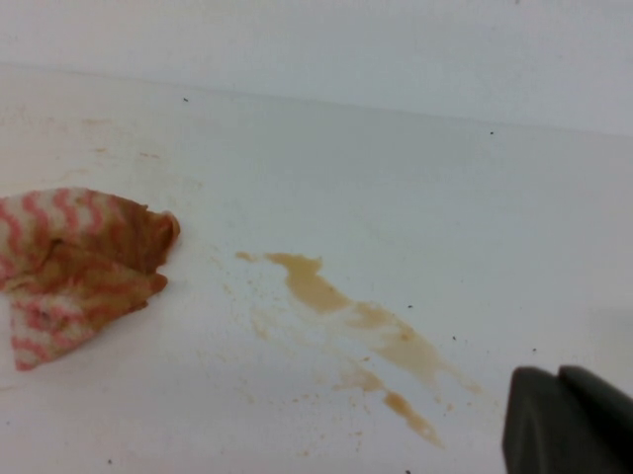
Is the surface at [251, 18] less than 30cm from the camera? (Y/N)
N.
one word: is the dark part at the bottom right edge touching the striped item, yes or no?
No
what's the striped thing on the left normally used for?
It looks like a cloth, normally used for wiping up spills and cleaning surfaces.
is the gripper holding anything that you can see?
No, nothing is visibly held by the dark gripper part at the bottom right.
Is the gap between the camera and the wet brown spill @ [356, 321] smaller than 20cm? (Y/N)
N.
